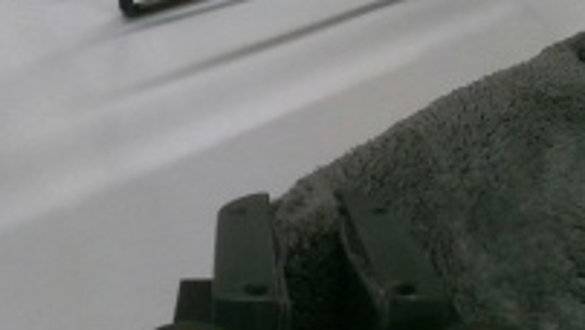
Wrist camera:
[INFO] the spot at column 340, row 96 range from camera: 0.20 meters
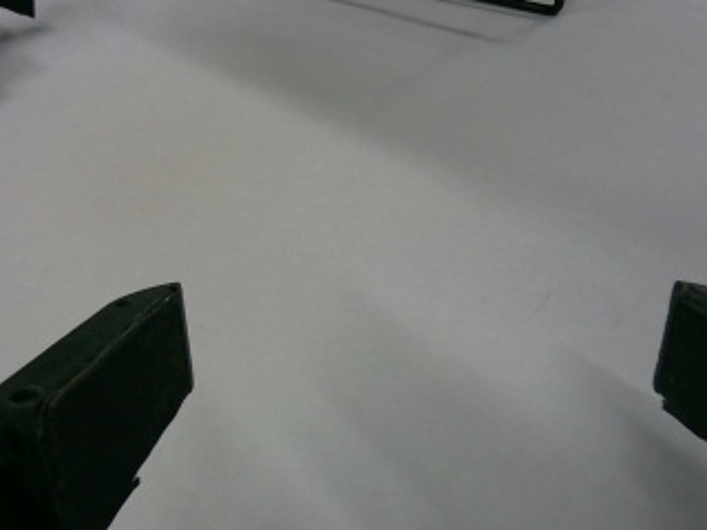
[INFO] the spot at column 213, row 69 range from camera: 0.27 meters
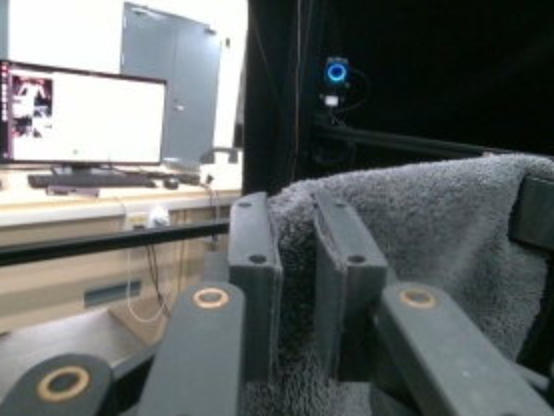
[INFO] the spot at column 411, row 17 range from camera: 1.28 meters
